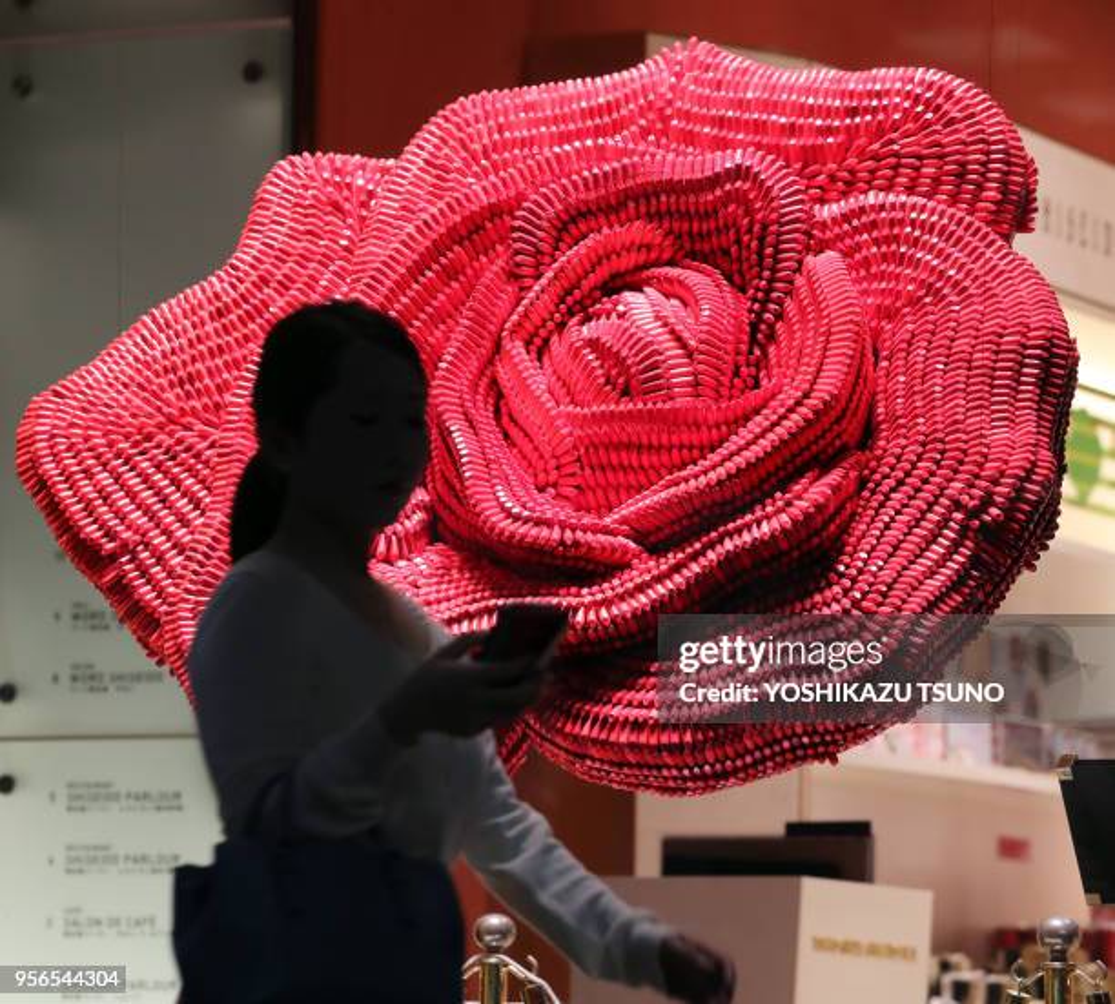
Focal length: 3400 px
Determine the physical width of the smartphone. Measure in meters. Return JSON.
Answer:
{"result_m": 0.06}
